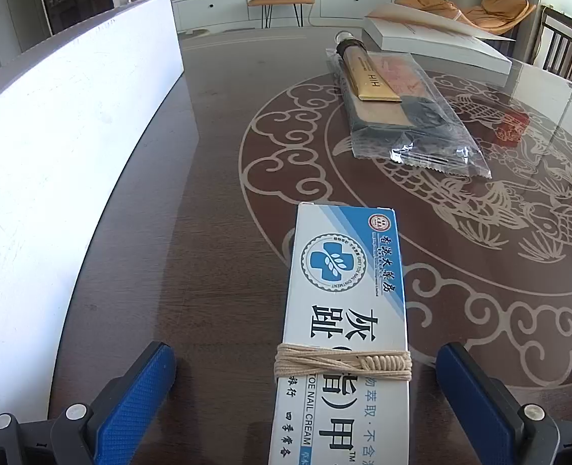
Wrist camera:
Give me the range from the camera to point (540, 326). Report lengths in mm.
108 millimeters
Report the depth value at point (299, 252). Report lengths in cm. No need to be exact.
11 centimeters
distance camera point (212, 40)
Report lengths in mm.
404 millimeters
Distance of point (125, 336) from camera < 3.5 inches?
No
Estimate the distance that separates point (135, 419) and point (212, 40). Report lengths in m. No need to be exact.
0.49 meters
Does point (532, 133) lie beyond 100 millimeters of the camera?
Yes
